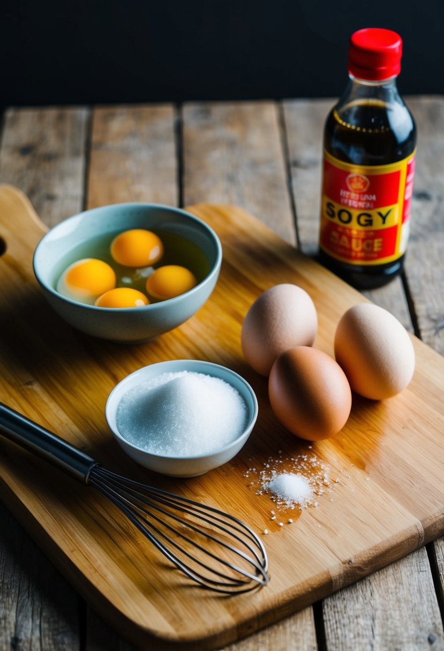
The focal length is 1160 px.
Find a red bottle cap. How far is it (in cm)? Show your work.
Pixel: (375, 54)
Edge pixels: (348, 67), (401, 41)
Size in pixels = √((401 − 348)² + (67 − 41)²) = 59 px
Actual size ≈ 3.7 cm
Distance = focal length × actual size / size in pixels = 1160 × 3.7 / 59 = 72.7 cm
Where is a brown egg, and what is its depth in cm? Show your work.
Pixel: (309, 393)
Edge pixels: (289, 349), (330, 436)
Size in pixels = √((330 − 289)² + (436 − 349)²) = 96 px
Actual size ≈ 5.4 cm
Distance = focal length × actual size / size in pixels = 1160 × 5.4 / 96 = 65.2 cm
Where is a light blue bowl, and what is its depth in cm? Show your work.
Pixel: (126, 316)
Edge pixels: (35, 272), (219, 267)
Size in pixels = √((219 − 35)² + (272 − 267)²) = 184 px
Actual size ≈ 12.0 cm
Distance = focal length × actual size / size in pixels = 1160 × 12.0 / 184 = 75.7 cm
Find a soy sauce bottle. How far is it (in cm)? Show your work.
Pixel: (368, 166)
Edge pixels: (362, 288), (375, 28)
Size in pixels = √((375 − 362)² + (288 − 28)²) = 260 px
Actual size ≈ 17.3 cm
Distance = focal length × actual size / size in pixels = 1160 × 17.3 / 260 = 77.2 cm
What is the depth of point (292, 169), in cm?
100.9
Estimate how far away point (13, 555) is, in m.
0.642
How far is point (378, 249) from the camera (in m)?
0.793
